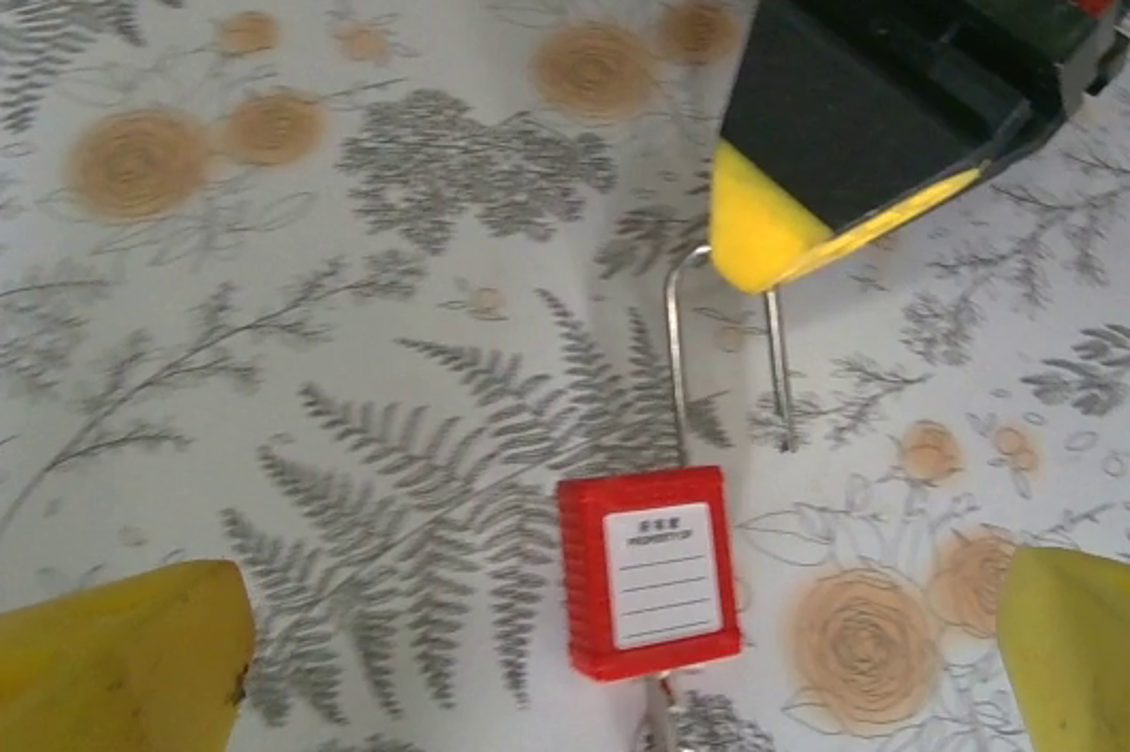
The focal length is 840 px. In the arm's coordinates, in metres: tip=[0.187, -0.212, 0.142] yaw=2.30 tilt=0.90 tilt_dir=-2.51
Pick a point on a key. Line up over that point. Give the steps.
Key: pixel (665, 727)
Going straight down, the gripper lands at: (564, 643)
Offset right in the image ~ 0.026 m
Offset up in the image ~ -0.019 m
Image right, in the arm's axes = (cos(yaw), sin(yaw)) = (cos(2.30), sin(2.30)) = (-0.666, 0.746)
Image up, in the arm's axes = (-sin(yaw), cos(yaw)) = (-0.746, -0.666)
Move = offset right * image right + offset up * image up = 0.026 * (-0.666, 0.746) + (-0.019) * (-0.746, -0.666) = (-0.003, 0.032) m
Goal = tip + move = (0.187, -0.212) + (-0.003, 0.032) = (0.184, -0.180) m
Length of the move = sqrt((-0.003)**2 + 0.032**2) = 0.032 m
Lined up before the move (within 0.02 m)? 0.032 >= 0.02, so no
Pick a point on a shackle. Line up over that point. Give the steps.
Shackle: pixel (678, 366)
Going straight down, the gripper lands at: (564, 643)
Offset right in the image ~ 0.032 m
Offset up in the image ~ 0.075 m
Image right, in the arm's axes = (cos(yaw), sin(yaw)) = (cos(2.30), sin(2.30)) = (-0.666, 0.746)
Image up, in the arm's axes = (-sin(yaw), cos(yaw)) = (-0.746, -0.666)
Move = offset right * image right + offset up * image up = 0.032 * (-0.666, 0.746) + 0.075 * (-0.746, -0.666) = (-0.077, -0.026) m
Goal = tip + move = (0.187, -0.212) + (-0.077, -0.026) = (0.110, -0.238) m
Length of the move = sqrt((-0.077)**2 + (-0.026)**2) = 0.081 m
Lined up before the move (within 0.02 m)? 0.081 >= 0.02, so no
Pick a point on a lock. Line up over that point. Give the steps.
Lock: pixel (646, 571)
Going straight down, the gripper lands at: (564, 643)
Offset right in the image ~ 0.018 m
Offset up in the image ~ 0.015 m
Image right, in the arm's axes = (cos(yaw), sin(yaw)) = (cos(2.30), sin(2.30)) = (-0.666, 0.746)
Image up, in the arm's axes = (-sin(yaw), cos(yaw)) = (-0.746, -0.666)
Move = offset right * image right + offset up * image up = 0.018 * (-0.666, 0.746) + 0.015 * (-0.746, -0.666) = (-0.023, 0.003) m
Goal = tip + move = (0.187, -0.212) + (-0.023, 0.003) = (0.164, -0.209) m
Length of the move = sqrt((-0.023)**2 + 0.003**2) = 0.023 m
Lined up before the move (within 0.02 m)? 0.023 >= 0.02, so no
